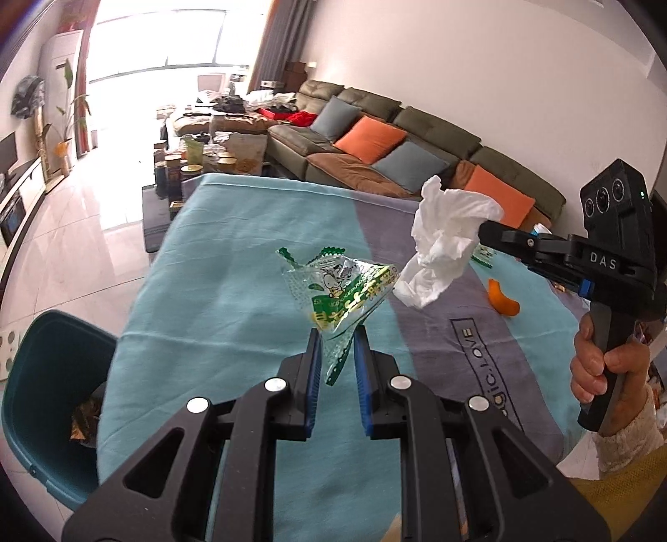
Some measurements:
Q: How far is the spot at pixel (393, 62) to the spot at pixel (192, 249) in m? Answer in JSON.
A: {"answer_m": 2.66}
Q: How far is the spot at pixel (440, 164) to the spot at pixel (271, 65) in m? Answer in JSON.
A: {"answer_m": 2.89}
Q: How far is the spot at pixel (497, 89) to the spot at pixel (167, 175) in m? Answer in JSON.
A: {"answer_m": 2.14}
Q: delta depth the spot at pixel (393, 62) vs the spot at pixel (192, 249) in m? Answer in JSON.
A: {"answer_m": 1.62}
Q: Which object has the greater depth, the spot at pixel (497, 89) or the spot at pixel (271, 65)? Answer in JSON.
A: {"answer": "spot at pixel (271, 65)"}
